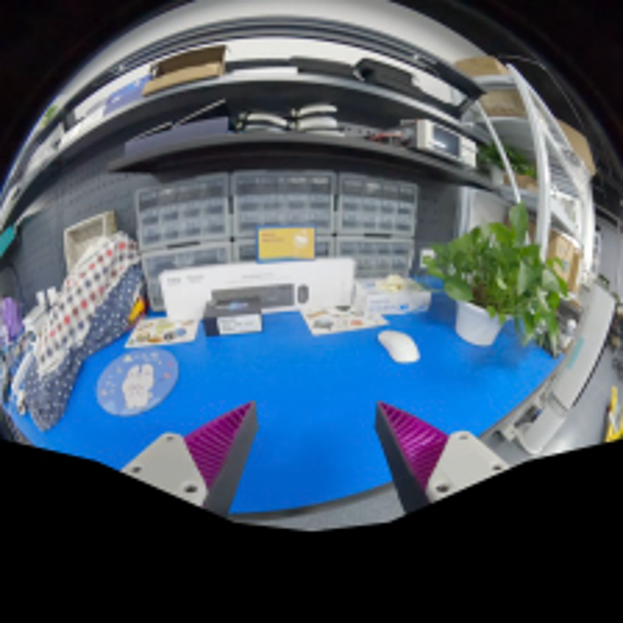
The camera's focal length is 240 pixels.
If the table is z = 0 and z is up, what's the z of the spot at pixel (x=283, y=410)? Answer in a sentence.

Relative to the table, the height of the spot at pixel (x=283, y=410) is 0.0 centimeters.

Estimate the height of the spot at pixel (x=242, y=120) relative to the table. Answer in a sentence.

Measured up from the table, the spot at pixel (x=242, y=120) is at 52.4 centimeters.

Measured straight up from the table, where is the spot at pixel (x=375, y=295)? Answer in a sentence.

The spot at pixel (x=375, y=295) is 6.3 centimeters above the table.

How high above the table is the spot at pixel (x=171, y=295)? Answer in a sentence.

The spot at pixel (x=171, y=295) is 7.9 centimeters above the table.

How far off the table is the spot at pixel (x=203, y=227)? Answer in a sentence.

Relative to the table, the height of the spot at pixel (x=203, y=227) is 23.9 centimeters.

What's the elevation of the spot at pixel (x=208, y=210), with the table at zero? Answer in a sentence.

Relative to the table, the height of the spot at pixel (x=208, y=210) is 28.5 centimeters.

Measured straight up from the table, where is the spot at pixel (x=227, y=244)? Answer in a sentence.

The spot at pixel (x=227, y=244) is 18.6 centimeters above the table.

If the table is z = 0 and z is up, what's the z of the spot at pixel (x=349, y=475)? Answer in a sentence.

Relative to the table, the height of the spot at pixel (x=349, y=475) is 0.0 centimeters.

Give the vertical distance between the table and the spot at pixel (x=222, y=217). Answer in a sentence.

The spot at pixel (x=222, y=217) is 26.0 centimeters above the table.

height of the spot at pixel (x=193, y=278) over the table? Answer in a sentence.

Relative to the table, the height of the spot at pixel (x=193, y=278) is 11.8 centimeters.

